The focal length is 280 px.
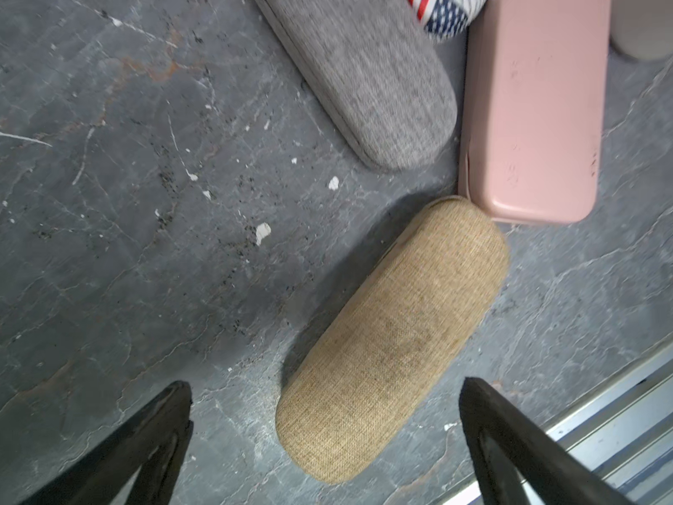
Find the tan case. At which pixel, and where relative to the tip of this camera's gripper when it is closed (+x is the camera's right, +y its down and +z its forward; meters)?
[393, 340], offset (0.032, -0.005, 0.049)

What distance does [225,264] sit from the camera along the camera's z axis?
0.167 m

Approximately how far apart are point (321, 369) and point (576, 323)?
0.176 m

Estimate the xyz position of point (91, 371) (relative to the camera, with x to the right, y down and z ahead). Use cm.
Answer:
(-14.2, 6.4, 16.0)

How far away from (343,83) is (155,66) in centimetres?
11.4

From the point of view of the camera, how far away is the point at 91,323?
0.522 ft

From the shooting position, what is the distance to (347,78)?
0.140 metres

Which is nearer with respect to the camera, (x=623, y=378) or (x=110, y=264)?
(x=110, y=264)

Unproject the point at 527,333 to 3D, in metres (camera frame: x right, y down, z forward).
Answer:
(0.126, 0.050, 0.193)

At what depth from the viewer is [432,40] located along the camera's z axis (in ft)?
0.587

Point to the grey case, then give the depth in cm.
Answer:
(380, 83), 14.1 cm

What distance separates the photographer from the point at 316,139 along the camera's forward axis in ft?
0.564

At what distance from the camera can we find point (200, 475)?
0.557ft

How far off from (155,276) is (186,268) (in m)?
0.018

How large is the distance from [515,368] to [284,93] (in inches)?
8.72

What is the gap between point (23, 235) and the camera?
15.3 centimetres

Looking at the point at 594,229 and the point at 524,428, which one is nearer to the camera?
the point at 524,428

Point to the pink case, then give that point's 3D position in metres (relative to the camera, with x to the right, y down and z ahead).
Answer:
(533, 114), at (0.107, -0.071, 0.156)

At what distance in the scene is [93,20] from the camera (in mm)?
153

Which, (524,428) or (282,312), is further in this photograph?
(282,312)
